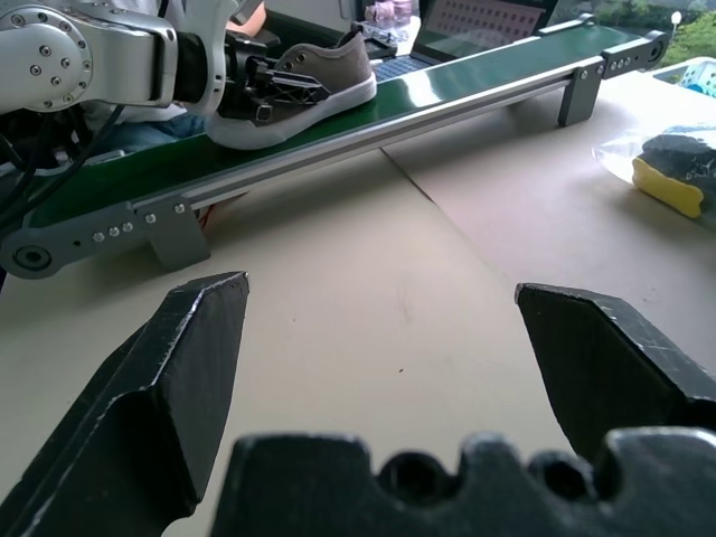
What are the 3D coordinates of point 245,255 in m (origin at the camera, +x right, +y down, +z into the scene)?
(-0.095, -0.012, 0.392)

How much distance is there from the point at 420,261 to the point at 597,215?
17.0cm

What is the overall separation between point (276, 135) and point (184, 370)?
1.150 ft

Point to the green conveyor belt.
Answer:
[446,90]

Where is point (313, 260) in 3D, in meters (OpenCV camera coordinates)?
(-0.034, -0.007, 0.381)

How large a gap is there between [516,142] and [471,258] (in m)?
0.207

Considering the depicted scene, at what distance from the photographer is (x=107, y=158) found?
38.7cm

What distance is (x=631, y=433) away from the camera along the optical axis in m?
0.053

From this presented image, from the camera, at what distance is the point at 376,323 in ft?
1.058

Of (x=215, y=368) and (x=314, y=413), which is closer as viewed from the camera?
(x=215, y=368)

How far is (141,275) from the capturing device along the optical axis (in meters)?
0.377

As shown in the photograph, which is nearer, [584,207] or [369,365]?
[369,365]

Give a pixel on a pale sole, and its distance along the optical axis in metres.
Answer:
(324, 109), 0.409 metres

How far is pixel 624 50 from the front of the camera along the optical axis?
0.482 metres

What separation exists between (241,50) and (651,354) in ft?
1.171

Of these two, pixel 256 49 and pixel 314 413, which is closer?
pixel 314 413

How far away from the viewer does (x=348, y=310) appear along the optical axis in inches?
13.17

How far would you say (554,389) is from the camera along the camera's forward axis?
8.9cm

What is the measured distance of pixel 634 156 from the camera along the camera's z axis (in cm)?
40.4
